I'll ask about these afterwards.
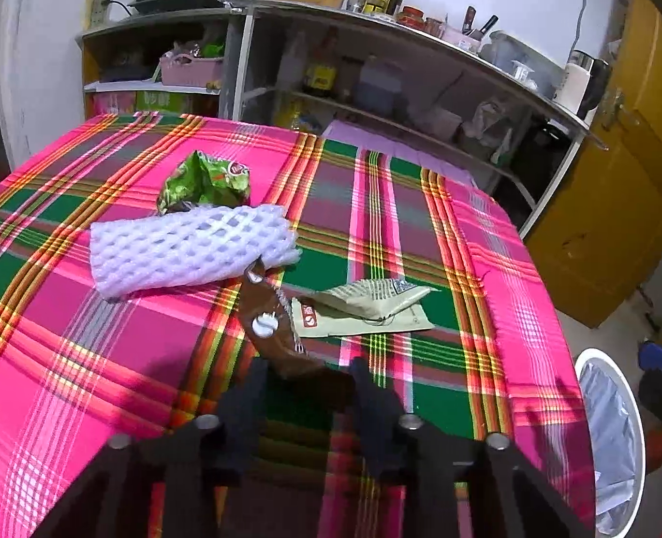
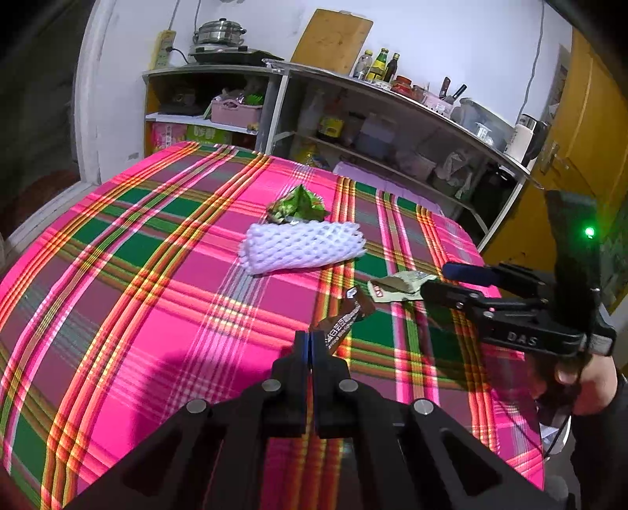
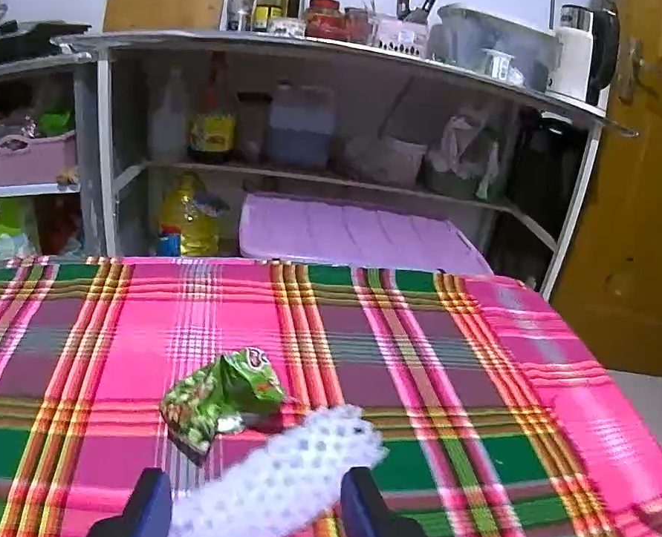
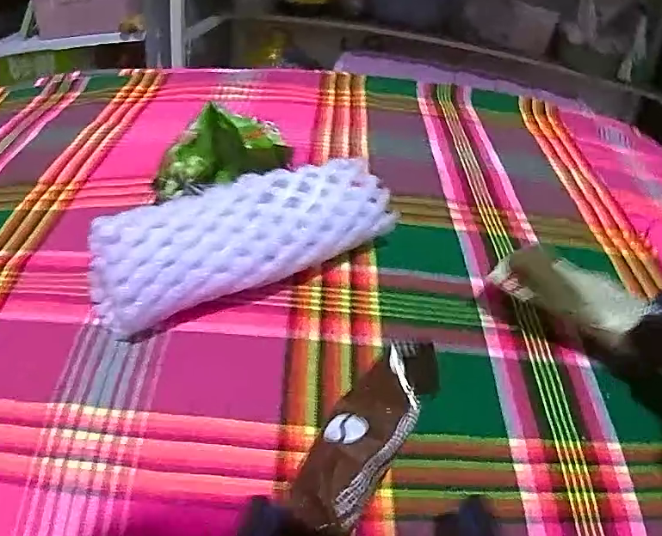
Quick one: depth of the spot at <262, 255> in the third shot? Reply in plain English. The estimated depth of the spot at <262, 255> in the third shot from the camera is 82.7 centimeters.
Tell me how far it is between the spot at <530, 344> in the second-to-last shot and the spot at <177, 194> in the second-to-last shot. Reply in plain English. The distance from the spot at <530, 344> in the second-to-last shot to the spot at <177, 194> in the second-to-last shot is 105.4 centimeters.
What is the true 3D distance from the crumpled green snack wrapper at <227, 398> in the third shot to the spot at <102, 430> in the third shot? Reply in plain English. The distance of the crumpled green snack wrapper at <227, 398> in the third shot from the spot at <102, 430> in the third shot is about 7.2 centimeters.
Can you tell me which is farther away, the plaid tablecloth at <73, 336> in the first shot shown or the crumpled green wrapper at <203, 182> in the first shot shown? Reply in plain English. Out of the plaid tablecloth at <73, 336> in the first shot shown and the crumpled green wrapper at <203, 182> in the first shot shown, the one further from the camera is the crumpled green wrapper.
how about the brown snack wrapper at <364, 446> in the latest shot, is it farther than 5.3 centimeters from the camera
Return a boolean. true
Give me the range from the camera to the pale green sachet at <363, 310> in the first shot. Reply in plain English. In camera coordinates, the pale green sachet at <363, 310> in the first shot has a depth of 15.3 centimeters.
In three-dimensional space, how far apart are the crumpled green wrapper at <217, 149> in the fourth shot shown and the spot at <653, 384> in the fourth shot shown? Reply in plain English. Measured point to point, the crumpled green wrapper at <217, 149> in the fourth shot shown and the spot at <653, 384> in the fourth shot shown are 19.4 centimeters apart.
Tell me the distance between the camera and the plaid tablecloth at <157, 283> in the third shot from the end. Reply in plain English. From the lens, the plaid tablecloth at <157, 283> in the third shot from the end is about 15.6 centimeters away.
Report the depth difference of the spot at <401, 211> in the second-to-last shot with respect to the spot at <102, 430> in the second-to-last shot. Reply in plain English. Relative to the camera, the spot at <401, 211> in the second-to-last shot is deeper than the spot at <102, 430> in the second-to-last shot by 98.7 centimeters.
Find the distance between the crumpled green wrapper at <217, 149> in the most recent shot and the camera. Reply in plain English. The crumpled green wrapper at <217, 149> in the most recent shot is at a depth of 21.4 centimeters.
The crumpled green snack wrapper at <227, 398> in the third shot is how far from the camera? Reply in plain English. From the lens, the crumpled green snack wrapper at <227, 398> in the third shot is about 19.8 centimeters away.
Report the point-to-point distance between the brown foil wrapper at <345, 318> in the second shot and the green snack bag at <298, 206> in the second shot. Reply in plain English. The distance of the brown foil wrapper at <345, 318> in the second shot from the green snack bag at <298, 206> in the second shot is about 12.2 centimeters.
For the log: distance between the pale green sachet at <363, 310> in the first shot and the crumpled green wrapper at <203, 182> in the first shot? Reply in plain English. A string stretched from the pale green sachet at <363, 310> in the first shot to the crumpled green wrapper at <203, 182> in the first shot would measure 12.0 centimeters.
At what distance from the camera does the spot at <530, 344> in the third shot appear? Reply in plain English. The distance from the camera to the spot at <530, 344> in the third shot is 34.8 centimeters.
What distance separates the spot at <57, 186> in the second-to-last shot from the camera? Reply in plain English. As far as I can tell, the spot at <57, 186> in the second-to-last shot is 78.6 centimeters from the camera.
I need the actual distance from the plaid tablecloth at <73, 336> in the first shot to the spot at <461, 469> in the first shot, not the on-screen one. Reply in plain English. The plaid tablecloth at <73, 336> in the first shot and the spot at <461, 469> in the first shot are 17.0 centimeters apart.
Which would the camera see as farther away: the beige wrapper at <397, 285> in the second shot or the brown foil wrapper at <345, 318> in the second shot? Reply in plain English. For the beige wrapper at <397, 285> in the second shot versus the brown foil wrapper at <345, 318> in the second shot, the deeper object is the beige wrapper.
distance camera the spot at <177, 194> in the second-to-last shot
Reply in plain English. The camera is separated from the spot at <177, 194> in the second-to-last shot by 119.1 centimeters.
